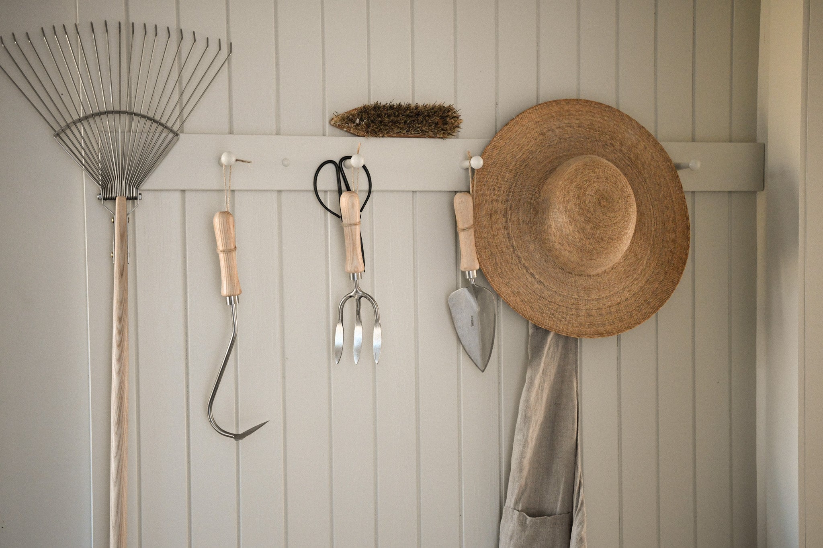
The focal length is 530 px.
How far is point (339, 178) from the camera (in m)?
1.190
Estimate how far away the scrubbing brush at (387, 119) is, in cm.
120.8
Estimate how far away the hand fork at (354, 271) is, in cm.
116.4
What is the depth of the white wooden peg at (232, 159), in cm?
111.0
